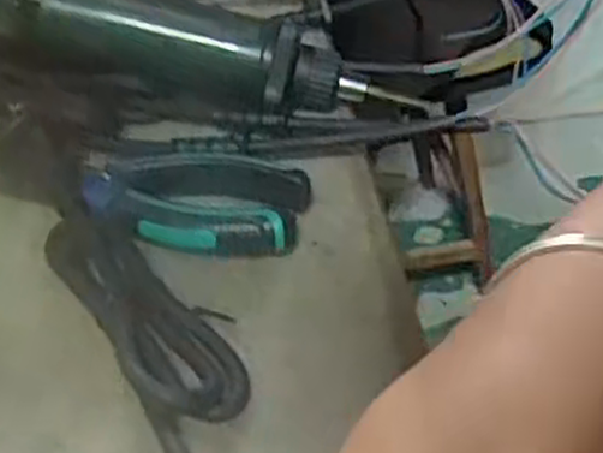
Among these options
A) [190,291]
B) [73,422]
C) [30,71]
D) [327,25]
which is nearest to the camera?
[73,422]

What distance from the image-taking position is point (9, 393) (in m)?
0.328

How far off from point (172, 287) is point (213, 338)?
1.34 inches

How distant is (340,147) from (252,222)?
3.08 inches

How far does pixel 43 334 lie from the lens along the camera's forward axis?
1.148 ft

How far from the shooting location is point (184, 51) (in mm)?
435

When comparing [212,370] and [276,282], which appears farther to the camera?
[276,282]

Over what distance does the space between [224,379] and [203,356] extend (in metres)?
0.013

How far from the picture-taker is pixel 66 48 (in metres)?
0.432

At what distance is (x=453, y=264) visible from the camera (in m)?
1.445

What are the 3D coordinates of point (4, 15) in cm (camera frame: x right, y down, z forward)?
(-13.6, -9.7, 42.2)

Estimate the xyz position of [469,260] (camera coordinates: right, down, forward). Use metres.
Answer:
(0.254, 0.051, 1.448)

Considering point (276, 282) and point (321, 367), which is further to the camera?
point (276, 282)

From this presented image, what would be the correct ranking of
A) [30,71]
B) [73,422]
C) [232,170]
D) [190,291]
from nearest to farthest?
[73,422] < [190,291] < [232,170] < [30,71]

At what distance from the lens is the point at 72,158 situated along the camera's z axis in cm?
39.5

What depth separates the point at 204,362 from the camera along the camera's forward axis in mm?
324

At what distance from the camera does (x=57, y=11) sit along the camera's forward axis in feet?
1.391

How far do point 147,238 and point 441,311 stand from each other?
120.0cm

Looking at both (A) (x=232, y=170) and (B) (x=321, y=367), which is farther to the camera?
(A) (x=232, y=170)

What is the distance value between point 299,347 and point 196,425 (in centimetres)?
4.9

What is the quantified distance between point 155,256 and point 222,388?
79 millimetres

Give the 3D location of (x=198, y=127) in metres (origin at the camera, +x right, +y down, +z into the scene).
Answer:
(-0.049, -0.047, 0.448)

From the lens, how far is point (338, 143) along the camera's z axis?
424 millimetres
